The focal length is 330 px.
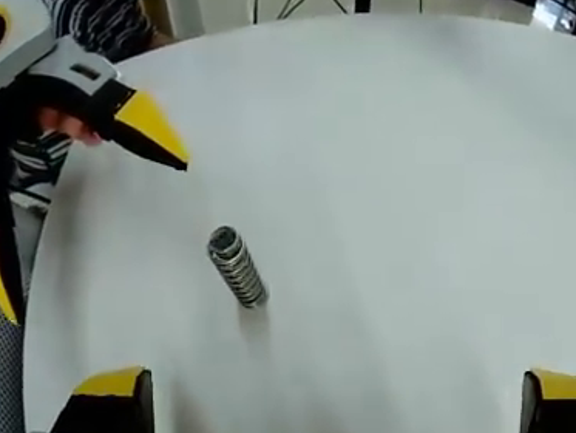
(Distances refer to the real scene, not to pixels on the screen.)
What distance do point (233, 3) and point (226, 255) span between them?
271.1 cm

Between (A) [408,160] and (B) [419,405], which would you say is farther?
(A) [408,160]

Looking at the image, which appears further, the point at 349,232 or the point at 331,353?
the point at 349,232

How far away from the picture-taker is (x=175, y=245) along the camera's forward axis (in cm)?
19.5

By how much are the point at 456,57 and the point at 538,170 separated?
0.191 metres

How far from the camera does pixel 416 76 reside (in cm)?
29.1

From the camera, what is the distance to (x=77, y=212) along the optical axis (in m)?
0.225

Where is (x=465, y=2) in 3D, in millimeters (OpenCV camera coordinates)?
(1762, -2294, 2504)

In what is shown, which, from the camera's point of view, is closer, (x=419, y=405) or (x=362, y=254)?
(x=419, y=405)

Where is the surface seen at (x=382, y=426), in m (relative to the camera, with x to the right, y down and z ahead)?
(0.041, 0.096, 0.122)

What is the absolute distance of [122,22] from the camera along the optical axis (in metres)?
0.579

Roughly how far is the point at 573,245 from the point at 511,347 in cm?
9.9

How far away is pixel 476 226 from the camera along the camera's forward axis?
18.1 cm

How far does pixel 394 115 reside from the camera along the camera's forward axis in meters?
0.252

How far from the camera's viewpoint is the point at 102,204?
0.740 feet

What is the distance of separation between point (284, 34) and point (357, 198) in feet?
0.932

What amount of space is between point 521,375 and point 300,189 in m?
0.174

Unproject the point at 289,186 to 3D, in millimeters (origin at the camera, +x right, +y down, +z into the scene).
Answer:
(1, -20, 214)

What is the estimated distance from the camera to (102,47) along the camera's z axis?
1.686 ft

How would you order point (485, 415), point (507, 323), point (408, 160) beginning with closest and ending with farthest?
point (485, 415) → point (507, 323) → point (408, 160)

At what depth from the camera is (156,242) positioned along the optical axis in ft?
0.650

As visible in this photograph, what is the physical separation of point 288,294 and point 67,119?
175mm

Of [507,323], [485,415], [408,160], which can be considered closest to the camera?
[485,415]
